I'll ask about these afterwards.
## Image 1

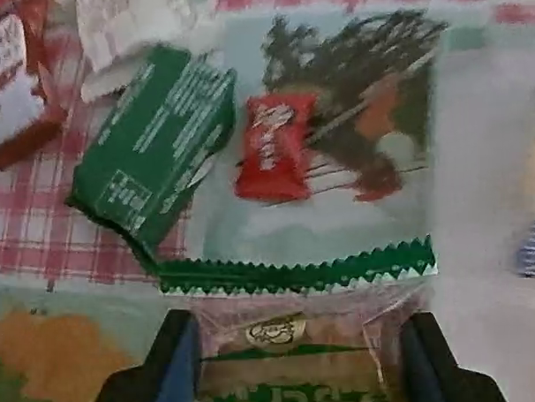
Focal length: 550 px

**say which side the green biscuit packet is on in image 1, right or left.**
left

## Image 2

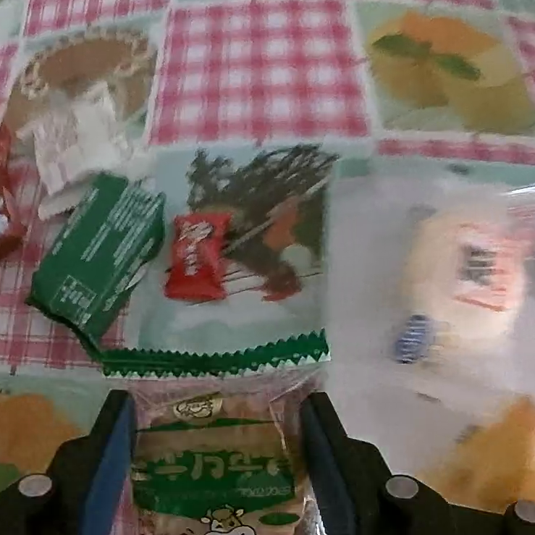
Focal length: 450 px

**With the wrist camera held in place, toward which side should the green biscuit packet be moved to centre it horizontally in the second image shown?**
right

